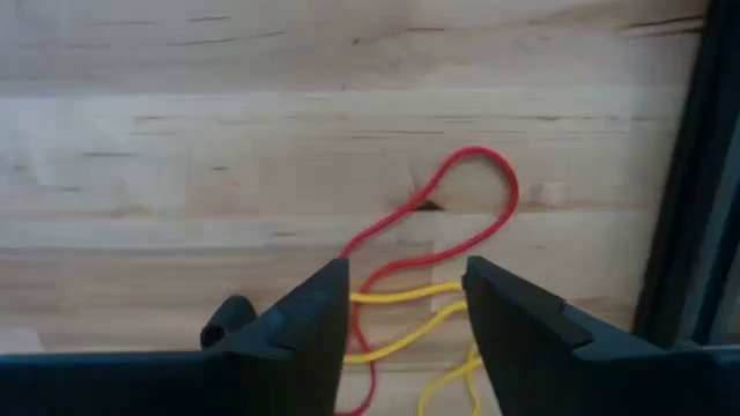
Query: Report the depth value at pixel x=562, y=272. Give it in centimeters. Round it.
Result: 15 centimeters
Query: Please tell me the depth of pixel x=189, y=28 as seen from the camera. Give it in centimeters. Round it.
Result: 12 centimeters
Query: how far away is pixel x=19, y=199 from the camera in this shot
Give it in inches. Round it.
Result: 6 inches
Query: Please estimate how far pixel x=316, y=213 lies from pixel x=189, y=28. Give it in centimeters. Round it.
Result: 8 centimeters
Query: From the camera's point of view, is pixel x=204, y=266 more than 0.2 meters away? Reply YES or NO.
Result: NO
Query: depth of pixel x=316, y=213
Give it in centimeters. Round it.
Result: 14 centimeters
